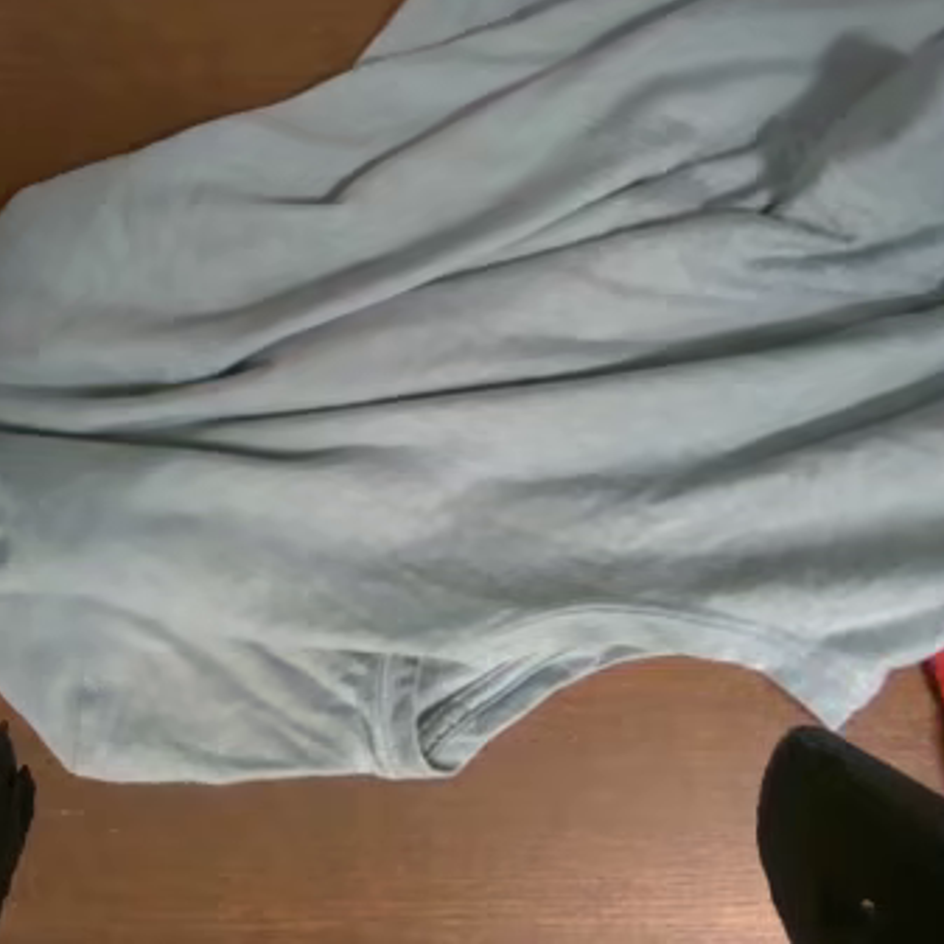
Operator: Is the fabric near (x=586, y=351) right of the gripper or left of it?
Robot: Right.
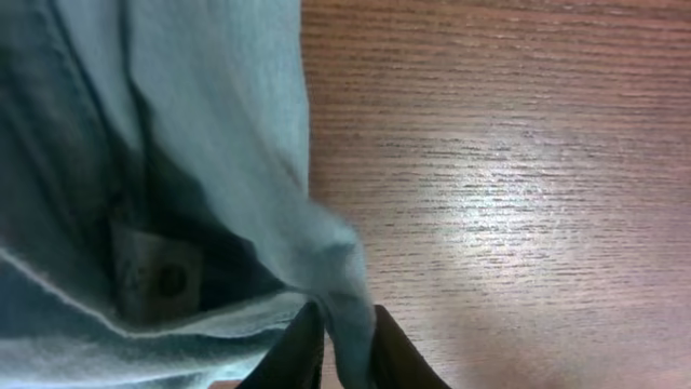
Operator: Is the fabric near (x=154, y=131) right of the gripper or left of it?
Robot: Left.
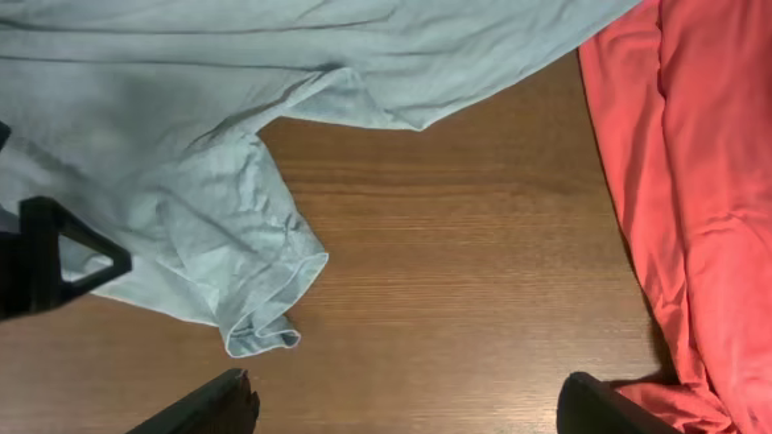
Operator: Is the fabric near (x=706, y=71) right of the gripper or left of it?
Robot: Right.
